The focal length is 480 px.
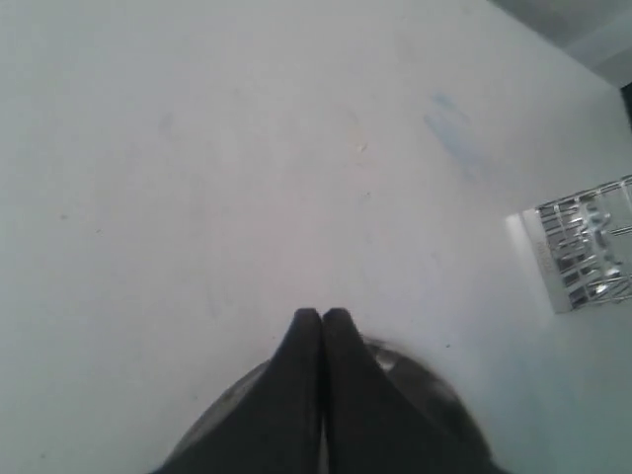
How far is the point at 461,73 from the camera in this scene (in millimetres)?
486

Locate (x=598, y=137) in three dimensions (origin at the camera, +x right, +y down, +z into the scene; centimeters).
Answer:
(40.8, -14.0, 70.5)

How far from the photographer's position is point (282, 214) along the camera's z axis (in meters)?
0.287

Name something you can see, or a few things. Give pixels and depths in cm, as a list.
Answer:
- holder (583,247): 49.6 cm

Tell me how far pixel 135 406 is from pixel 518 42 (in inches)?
23.94

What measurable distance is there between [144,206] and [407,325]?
0.601 ft

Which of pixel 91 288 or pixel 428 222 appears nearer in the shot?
pixel 91 288

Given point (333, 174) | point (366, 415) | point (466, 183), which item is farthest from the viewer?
point (466, 183)

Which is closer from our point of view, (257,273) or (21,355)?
(21,355)

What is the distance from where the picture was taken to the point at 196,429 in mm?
214

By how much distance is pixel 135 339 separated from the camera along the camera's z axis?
0.709 ft

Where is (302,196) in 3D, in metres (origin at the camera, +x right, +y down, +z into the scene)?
(-0.010, -0.022, 0.301)

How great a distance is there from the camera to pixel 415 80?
426mm

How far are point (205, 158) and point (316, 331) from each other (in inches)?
7.35

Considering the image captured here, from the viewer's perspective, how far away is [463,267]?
1.255 ft

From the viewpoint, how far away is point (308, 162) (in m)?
0.313

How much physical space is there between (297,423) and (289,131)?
25.8 centimetres

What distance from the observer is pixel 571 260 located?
47.4 centimetres
